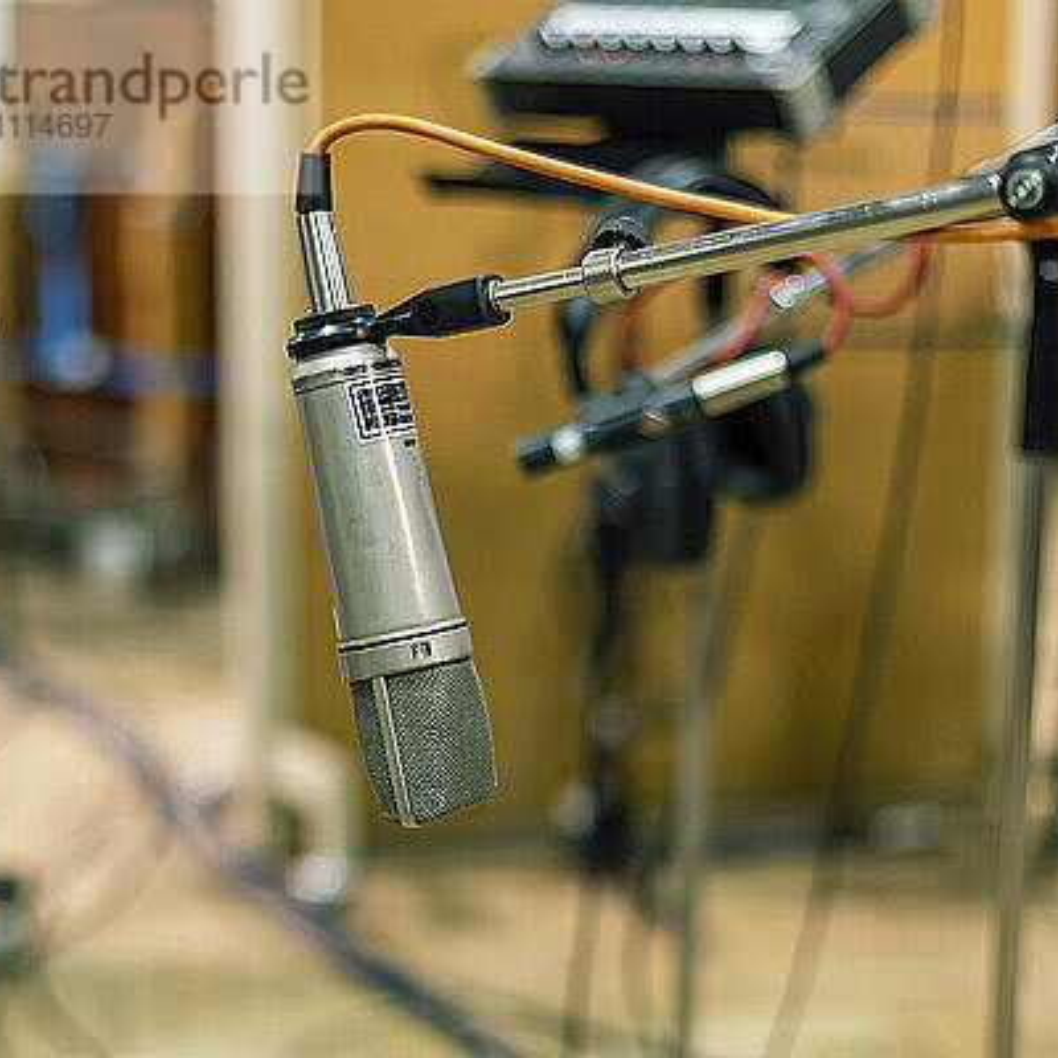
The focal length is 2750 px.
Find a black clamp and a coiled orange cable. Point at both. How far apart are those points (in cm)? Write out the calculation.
Black clamp: at (445, 310), depth ≈ 123.4 cm
Coiled orange cable: at (961, 234), depth ≈ 123.2 cm
Difference in the image plane ≈ 23.4 cm
Depth difference = 123.4 - 123.2 = 0.2 cm
Total distance = √(difference in the image plane² + depth difference²) = √(23.4² + 0.2²) = 23.4 cm
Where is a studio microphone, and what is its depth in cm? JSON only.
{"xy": [384, 540], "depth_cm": 118.6}
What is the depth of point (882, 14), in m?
1.727
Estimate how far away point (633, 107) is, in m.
1.745
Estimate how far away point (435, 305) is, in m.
1.232
